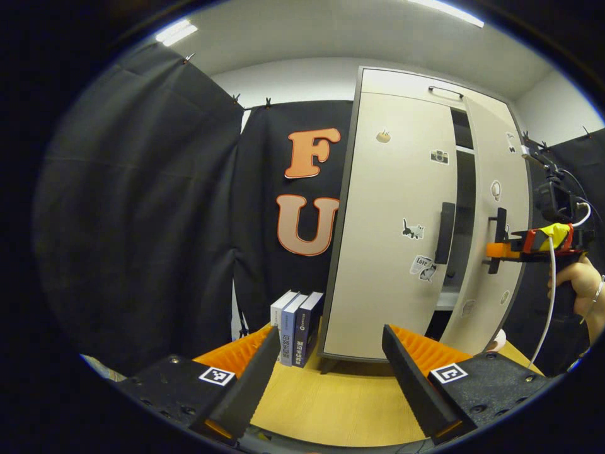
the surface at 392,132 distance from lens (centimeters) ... 39.7
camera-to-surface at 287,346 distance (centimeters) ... 50.5
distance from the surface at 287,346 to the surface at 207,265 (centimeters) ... 61.7
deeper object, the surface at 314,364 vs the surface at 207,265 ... surface at 207,265
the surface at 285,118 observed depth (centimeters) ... 101.0
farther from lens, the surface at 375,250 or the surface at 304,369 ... surface at 304,369
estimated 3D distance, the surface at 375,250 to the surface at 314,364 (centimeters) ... 47.9
